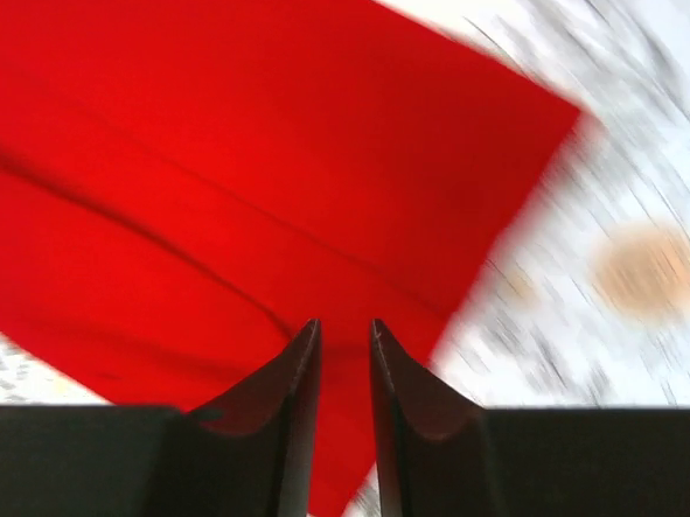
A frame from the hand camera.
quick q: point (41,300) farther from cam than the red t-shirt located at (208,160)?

Yep

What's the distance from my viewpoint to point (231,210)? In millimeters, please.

215 mm

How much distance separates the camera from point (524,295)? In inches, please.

8.0 in

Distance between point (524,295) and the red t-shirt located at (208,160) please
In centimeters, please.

15.5 cm

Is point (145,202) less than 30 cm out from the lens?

Yep

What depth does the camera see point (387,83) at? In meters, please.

0.188 m

